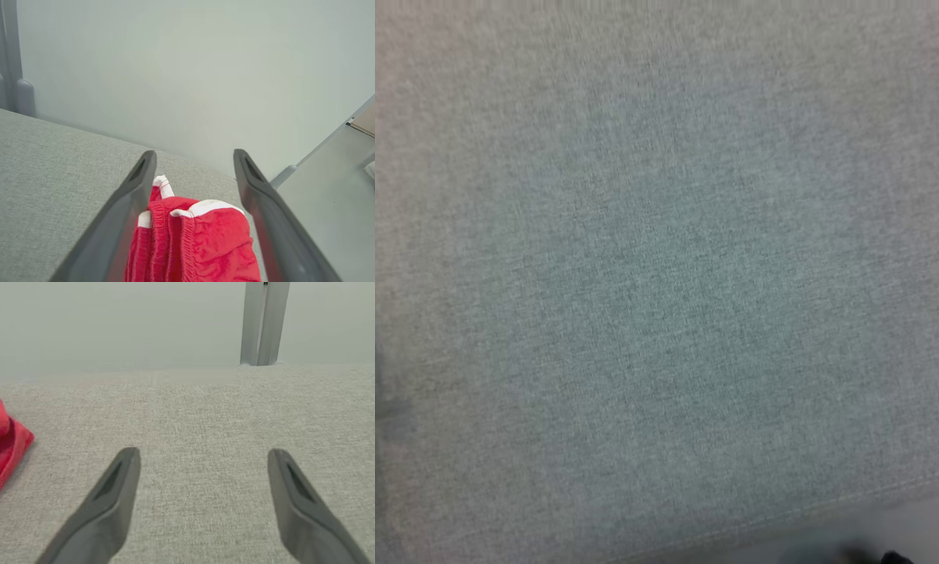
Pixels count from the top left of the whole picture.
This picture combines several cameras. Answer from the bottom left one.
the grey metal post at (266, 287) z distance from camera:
57.4 cm.
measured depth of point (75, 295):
54.6 cm.
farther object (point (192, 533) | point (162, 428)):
Point (162, 428).
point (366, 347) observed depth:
64.7 cm.
